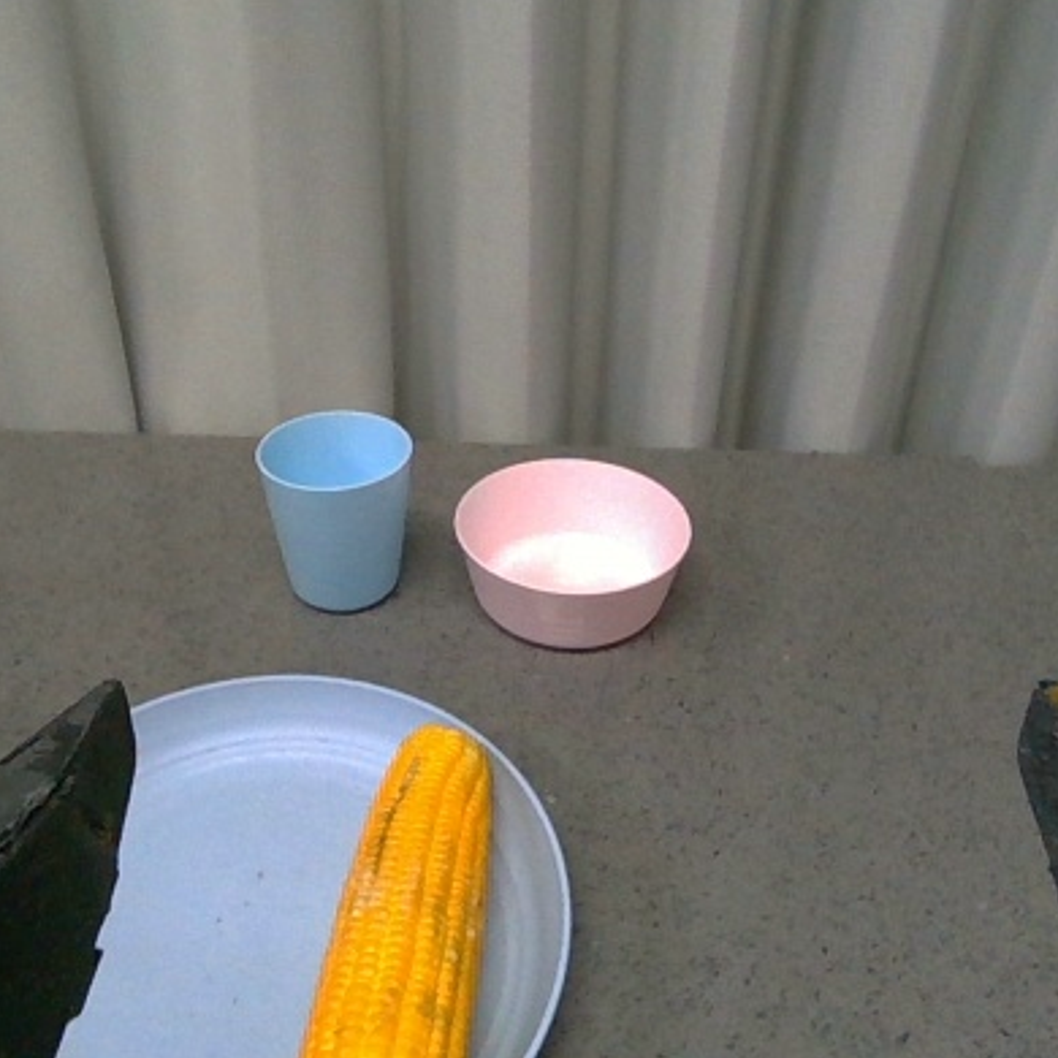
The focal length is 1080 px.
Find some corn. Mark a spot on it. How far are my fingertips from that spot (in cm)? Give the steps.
Where the fingertips would meet: pixel (552, 708), depth ≈ 10.0 cm
Corn: pixel (392, 1015), depth ≈ 31.5 cm
Forward = object depth - fingertip depth = 31.5 - 10.0 = 21.5 cm
Right of the fingertips ≈ -3.0 cm
Down from the fingertips ≈ 13.9 cm
Total distance = sqrt(forward^2 + right^2 + down^2) = sqrt(21.5^2 + (-3.0)^2 + 13.9^2) = 25.8 cm
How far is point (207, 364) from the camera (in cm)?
70.6
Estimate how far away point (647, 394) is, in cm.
71.7
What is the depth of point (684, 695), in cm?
50.4
